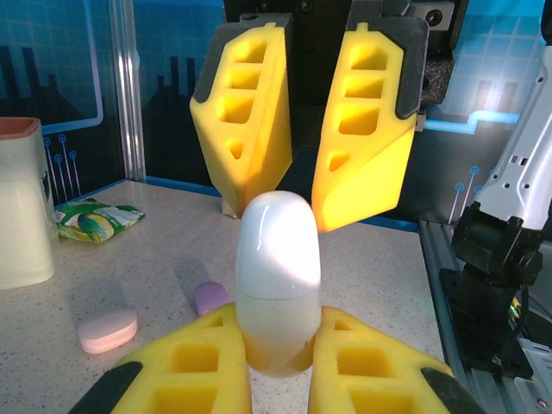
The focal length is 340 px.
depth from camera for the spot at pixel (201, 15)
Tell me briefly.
Maybe 28.6 inches.
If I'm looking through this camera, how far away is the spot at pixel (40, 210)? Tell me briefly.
I'd say 16.9 inches.
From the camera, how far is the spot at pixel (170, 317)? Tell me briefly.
Looks like 16.1 inches.
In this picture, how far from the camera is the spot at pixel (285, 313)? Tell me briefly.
It's roughly 2.7 inches from the lens.
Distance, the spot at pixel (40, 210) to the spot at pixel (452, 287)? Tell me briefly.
They're about 22.8 inches apart.
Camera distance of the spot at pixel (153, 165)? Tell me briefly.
It's roughly 35.6 inches from the lens.
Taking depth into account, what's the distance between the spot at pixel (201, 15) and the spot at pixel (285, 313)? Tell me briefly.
Roughly 31.8 inches.
